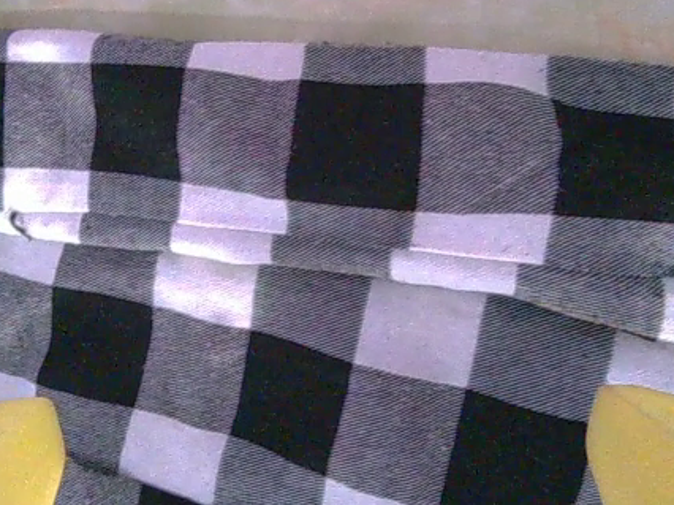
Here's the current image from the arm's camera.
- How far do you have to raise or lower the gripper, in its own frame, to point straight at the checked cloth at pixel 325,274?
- down: 0.043 m
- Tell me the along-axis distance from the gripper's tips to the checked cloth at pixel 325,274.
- 0.106 m
